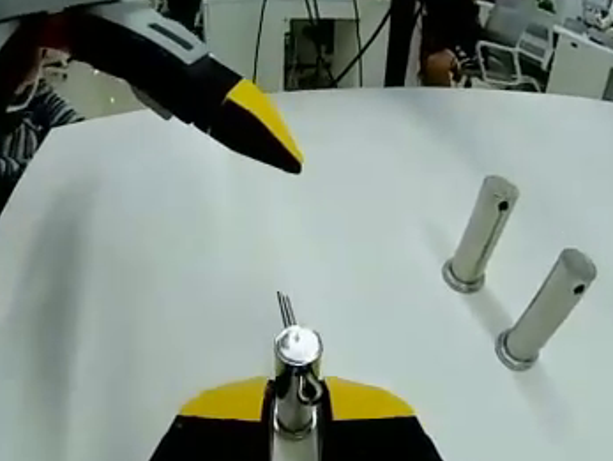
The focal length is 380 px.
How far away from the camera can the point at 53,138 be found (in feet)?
1.069

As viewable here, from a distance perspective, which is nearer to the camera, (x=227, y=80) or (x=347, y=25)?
(x=227, y=80)

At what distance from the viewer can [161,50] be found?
147mm

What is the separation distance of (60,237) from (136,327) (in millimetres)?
102

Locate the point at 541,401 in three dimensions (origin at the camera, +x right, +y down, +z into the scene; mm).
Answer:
(117, 85, 144)

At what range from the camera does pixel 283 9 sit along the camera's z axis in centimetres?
158.6

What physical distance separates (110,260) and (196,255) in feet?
0.178

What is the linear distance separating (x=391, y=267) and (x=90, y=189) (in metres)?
0.228

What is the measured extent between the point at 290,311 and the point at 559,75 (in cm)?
343.7

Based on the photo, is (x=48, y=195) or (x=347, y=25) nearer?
(x=48, y=195)

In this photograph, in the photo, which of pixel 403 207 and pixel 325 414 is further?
pixel 403 207

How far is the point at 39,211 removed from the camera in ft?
0.764

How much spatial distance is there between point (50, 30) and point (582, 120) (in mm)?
661

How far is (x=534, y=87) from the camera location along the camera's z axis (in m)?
2.770

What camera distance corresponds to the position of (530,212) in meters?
0.261

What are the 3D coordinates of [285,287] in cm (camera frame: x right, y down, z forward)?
(-1.1, 3.0, 19.8)

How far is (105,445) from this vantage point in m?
0.120

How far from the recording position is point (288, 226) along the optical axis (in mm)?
235

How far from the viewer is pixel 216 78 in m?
0.155

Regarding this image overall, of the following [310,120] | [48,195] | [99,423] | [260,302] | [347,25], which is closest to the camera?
[99,423]

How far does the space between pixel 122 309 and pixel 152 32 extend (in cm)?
14.1

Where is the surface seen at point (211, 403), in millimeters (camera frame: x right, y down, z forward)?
(-24, 46, 89)

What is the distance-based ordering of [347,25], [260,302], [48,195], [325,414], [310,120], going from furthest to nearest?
[347,25] → [310,120] → [48,195] → [260,302] → [325,414]
